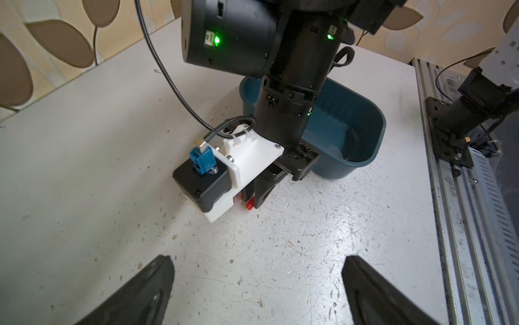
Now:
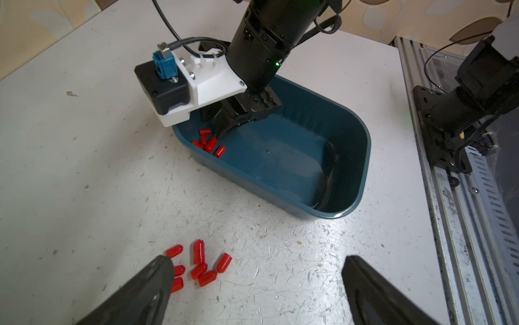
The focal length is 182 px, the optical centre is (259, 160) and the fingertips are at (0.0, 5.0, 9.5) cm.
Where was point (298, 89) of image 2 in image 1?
[330, 82]
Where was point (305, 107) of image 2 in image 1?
[334, 99]
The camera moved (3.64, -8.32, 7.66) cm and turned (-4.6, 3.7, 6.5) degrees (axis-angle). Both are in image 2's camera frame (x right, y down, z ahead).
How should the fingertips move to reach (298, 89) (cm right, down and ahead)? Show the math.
Match in image 1: (330, 82)
Lens distortion: small, but non-square pixels can throw off triangulation
Depth by eye ≈ 27.1 cm
Right of the camera ≈ 5.9 cm
Down from the camera ≈ -9.9 cm
From the fingertips = (right, down, depth) - fingertips = (5.9, -9.9, 27.1) - (0.0, 5.0, 9.5) = (5.9, -14.9, 17.6) cm
If I closed now, would that point be between the fingertips? no
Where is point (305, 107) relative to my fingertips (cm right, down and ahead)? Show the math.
Match in image 1: (334, 99)
Lens distortion: small
Without the rotation = (334, 99) rotated by (4.6, -3.7, -6.5) degrees = (315, 76)
Disparity in y = 76 - 107 = -31 px
Pixels from centre = 76 - 160 = -84 px
Depth = (focal length × move down - pixels from centre × move ahead) / disparity = (182 × (-8.32) - (-84) × 7.66) / (-31) = (-1514.24 - (-643.44)) / (-31) = -870.8 / (-31) = 28.1 cm
Right of the camera ≈ 7.1 cm
Down from the camera ≈ -7.6 cm
From the fingertips = (right, down, depth) - fingertips = (7.1, -7.6, 28.1) - (0.0, 5.0, 9.5) = (7.1, -12.6, 18.6) cm
If I closed now, would that point be between the fingertips? no
